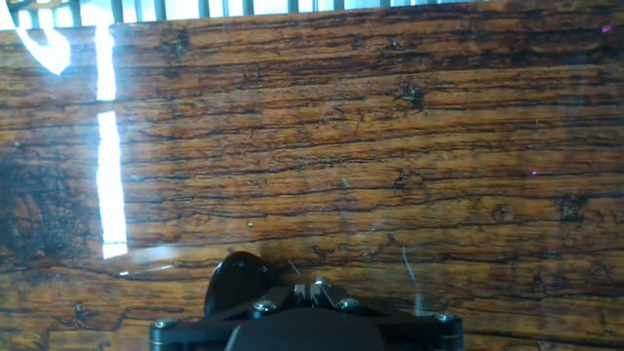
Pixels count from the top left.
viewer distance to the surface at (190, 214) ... 16.8 inches
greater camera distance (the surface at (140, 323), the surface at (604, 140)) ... the surface at (140, 323)
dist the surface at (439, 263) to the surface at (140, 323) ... 12.0 inches
